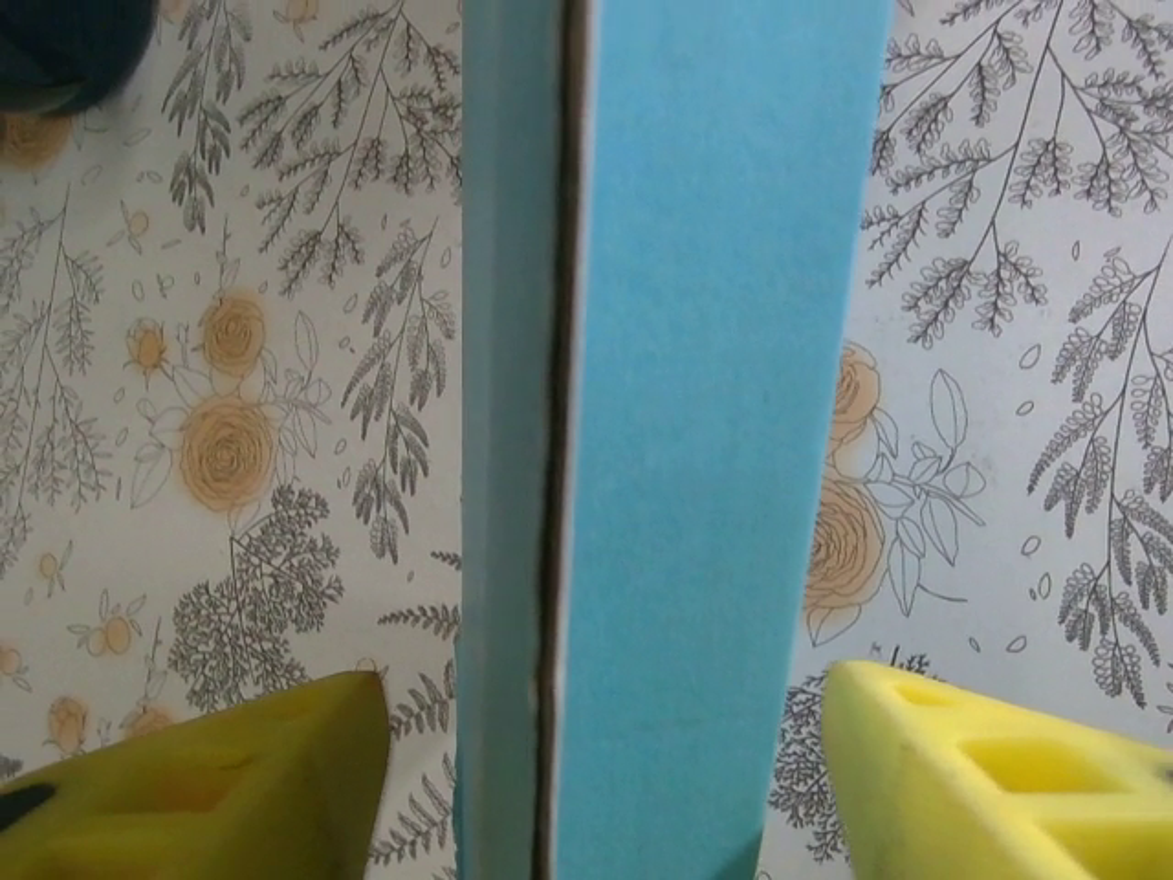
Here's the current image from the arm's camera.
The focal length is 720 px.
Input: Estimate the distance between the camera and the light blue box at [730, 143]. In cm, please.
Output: 5.5 centimeters.
